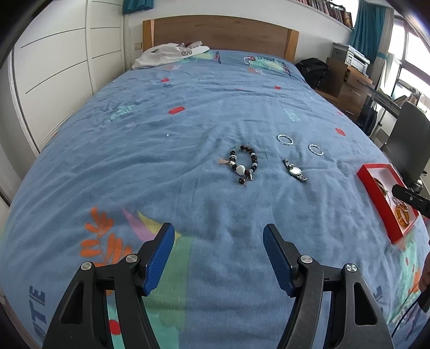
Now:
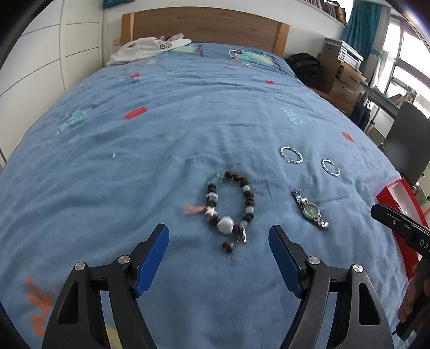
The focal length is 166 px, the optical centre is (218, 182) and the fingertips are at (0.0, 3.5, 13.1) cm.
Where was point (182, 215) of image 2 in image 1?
[216, 164]
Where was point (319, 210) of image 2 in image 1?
[301, 171]
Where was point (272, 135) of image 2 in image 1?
[272, 127]
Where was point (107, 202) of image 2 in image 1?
[168, 159]
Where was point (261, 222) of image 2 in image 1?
[261, 171]
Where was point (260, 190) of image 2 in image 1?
[261, 156]
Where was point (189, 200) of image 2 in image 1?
[220, 157]
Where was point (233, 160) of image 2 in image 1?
[245, 140]
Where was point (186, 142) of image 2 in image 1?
[216, 130]
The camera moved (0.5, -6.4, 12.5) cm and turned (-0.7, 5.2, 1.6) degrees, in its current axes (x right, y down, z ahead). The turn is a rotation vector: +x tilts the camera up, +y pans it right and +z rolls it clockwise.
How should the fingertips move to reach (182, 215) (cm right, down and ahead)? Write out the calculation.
Match in image 1: (216, 164)
Lens distortion: small
Corrected for the turn = (216, 164) rotated by (0.7, -5.2, -1.6) degrees = (200, 162)
Disparity in y = 162 - 215 = -53 px
Pixels from centre = 162 - 182 = -20 px
Depth = (focal length * move down - pixels from centre * move ahead) / disparity = (166 * (-6.4) - (-20) * 12.5) / (-53) = (-1062.4 - (-250)) / (-53) = -812.4 / (-53) = 15.3 cm
Right of the camera = (x - centre x) * depth / focal length = (182 - 218) * 15.3 / 166 = -3.3 cm
Down from the camera = (y - centre y) * depth / focal length = (215 - 182) * 15.3 / 166 = 3.0 cm
Offset = (right, down, depth) - fingertips = (-3.3, 3.0, 15.3) - (0.0, 3.5, 13.1) = (-3.3, -0.5, 2.2) cm
Between the fingers? no
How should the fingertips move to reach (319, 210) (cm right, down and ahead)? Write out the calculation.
Match in image 1: (301, 171)
Lens distortion: too large to triangulate
Depth by eye: about 17.9 cm
Right of the camera: about 12.9 cm
Down from the camera: about 3.4 cm
Offset = (right, down, depth) - fingertips = (12.9, 3.4, 17.9) - (0.0, 3.5, 13.1) = (12.9, -0.1, 4.8) cm
Between the fingers? no
